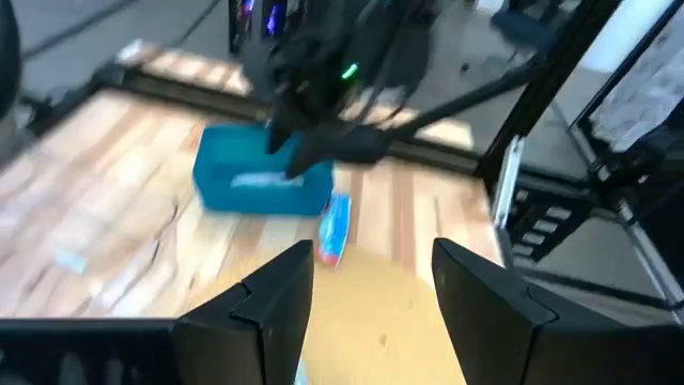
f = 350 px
[request] The surface at 439,90 closer than 4400 mm to the lens? (yes/no)
[reply] Yes
[request] Work out how far the surface at 596,86 is from the camera's viewpoint. Tell me briefly.
[reply] Maybe 3347 mm.
[request] Under 900 mm from the camera, the surface at 485,164? (yes/no)
[reply] Yes
[request] For this image, determine the depth of the surface at 335,233. Tell me briefly.
[reply] Its depth is about 474 mm.
[request] Find the depth of the surface at 83,248. Tell me briefly.
[reply] About 409 mm from the camera.
[request] Of the two, the surface at 103,178 and the surface at 403,24, which is closest to the camera? Tell me briefly.
[reply] The surface at 403,24 is closer to the camera.
